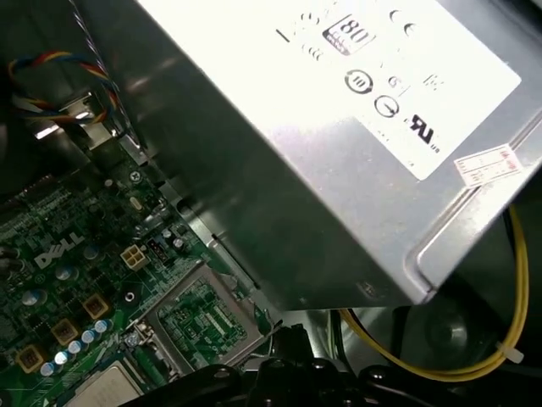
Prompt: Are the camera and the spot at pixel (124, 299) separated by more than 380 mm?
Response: No

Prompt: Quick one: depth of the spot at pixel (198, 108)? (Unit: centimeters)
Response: 8.6 cm

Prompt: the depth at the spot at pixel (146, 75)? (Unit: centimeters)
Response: 10.4 cm

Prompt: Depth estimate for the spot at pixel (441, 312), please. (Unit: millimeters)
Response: 218 mm

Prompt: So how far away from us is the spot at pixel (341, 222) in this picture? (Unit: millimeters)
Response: 64 mm

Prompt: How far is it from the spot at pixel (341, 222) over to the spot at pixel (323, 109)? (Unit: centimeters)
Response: 2.5 cm

